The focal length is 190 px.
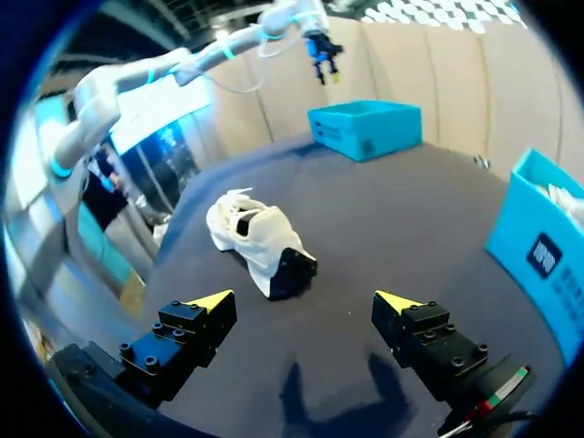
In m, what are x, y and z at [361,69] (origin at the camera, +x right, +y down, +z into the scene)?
(0.652, -1.769, 1.593)

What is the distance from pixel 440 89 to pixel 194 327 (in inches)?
110.19

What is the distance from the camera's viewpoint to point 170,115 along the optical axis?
1.238m

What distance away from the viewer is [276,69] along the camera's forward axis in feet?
4.639

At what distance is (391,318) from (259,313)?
208mm

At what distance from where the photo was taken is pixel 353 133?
0.482 m

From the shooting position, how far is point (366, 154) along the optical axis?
51.8 cm

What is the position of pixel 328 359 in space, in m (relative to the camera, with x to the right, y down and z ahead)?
(0.027, 0.153, 0.177)

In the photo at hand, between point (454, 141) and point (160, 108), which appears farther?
point (454, 141)

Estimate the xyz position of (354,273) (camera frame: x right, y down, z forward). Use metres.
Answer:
(0.071, 0.069, 0.262)

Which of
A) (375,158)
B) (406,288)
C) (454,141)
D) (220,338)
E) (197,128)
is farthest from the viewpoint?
(454,141)

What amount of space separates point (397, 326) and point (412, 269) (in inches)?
7.71

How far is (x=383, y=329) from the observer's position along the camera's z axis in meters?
0.091

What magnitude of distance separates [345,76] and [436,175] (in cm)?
185.2

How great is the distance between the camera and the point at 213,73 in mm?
1336

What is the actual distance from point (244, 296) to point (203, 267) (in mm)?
130

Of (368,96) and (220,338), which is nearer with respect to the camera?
(220,338)

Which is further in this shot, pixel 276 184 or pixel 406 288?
pixel 276 184

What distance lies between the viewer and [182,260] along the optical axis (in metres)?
0.373

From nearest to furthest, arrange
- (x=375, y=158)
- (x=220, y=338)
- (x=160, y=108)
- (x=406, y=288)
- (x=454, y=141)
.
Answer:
(x=220, y=338) → (x=406, y=288) → (x=375, y=158) → (x=160, y=108) → (x=454, y=141)

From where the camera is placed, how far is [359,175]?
46.9 centimetres

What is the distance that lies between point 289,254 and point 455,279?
23.5cm

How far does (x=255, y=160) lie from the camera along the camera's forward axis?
786 millimetres
